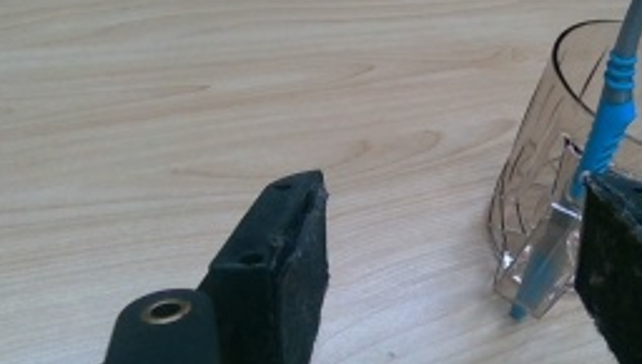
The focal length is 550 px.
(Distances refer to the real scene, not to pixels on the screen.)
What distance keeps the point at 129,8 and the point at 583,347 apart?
0.317m

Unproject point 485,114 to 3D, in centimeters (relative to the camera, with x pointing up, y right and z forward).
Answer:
(4.1, 9.8, 31.6)

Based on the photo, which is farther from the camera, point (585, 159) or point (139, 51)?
point (139, 51)

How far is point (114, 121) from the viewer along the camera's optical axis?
290 mm

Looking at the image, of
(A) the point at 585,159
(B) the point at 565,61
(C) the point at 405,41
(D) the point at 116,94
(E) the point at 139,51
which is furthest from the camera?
(C) the point at 405,41

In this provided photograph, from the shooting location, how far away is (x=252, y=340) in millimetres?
76

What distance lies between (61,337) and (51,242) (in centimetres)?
4.5

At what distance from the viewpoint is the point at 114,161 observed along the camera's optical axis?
27.4 centimetres

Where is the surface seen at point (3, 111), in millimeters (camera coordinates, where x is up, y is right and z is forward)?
(34, -153, 290)

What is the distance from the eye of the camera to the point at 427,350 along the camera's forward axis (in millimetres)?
221

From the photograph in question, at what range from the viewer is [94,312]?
22.6 centimetres

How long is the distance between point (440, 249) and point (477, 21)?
0.660 ft

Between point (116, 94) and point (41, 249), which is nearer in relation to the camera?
point (41, 249)

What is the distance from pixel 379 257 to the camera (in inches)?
9.77

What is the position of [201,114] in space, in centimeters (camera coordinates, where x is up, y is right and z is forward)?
(3.6, -6.1, 29.8)

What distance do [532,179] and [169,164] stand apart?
0.559 feet

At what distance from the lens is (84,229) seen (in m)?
0.249

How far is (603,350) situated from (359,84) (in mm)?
194

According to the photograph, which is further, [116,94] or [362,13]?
[362,13]

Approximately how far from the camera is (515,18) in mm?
384

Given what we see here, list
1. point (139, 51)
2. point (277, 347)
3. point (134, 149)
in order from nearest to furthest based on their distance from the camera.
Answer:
point (277, 347)
point (134, 149)
point (139, 51)

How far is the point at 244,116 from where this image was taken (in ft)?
0.983

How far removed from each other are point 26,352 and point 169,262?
58 millimetres
